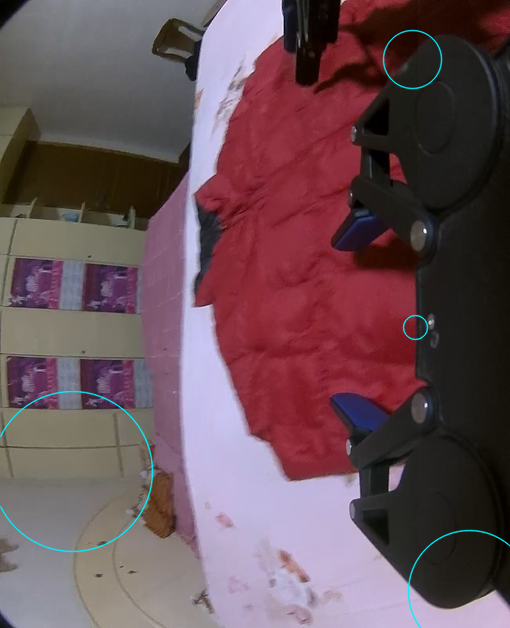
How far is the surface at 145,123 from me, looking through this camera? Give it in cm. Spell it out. Two hundred thirty-six centimetres
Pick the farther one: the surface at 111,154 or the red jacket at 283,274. The surface at 111,154
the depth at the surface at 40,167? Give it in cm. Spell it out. Two hundred one centimetres
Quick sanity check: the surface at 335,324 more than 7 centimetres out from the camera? Yes
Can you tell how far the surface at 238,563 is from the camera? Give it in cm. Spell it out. Twenty-nine centimetres
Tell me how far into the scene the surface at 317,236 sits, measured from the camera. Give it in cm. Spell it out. Eighteen centimetres
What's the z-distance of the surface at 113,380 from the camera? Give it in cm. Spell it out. One hundred ninety-eight centimetres
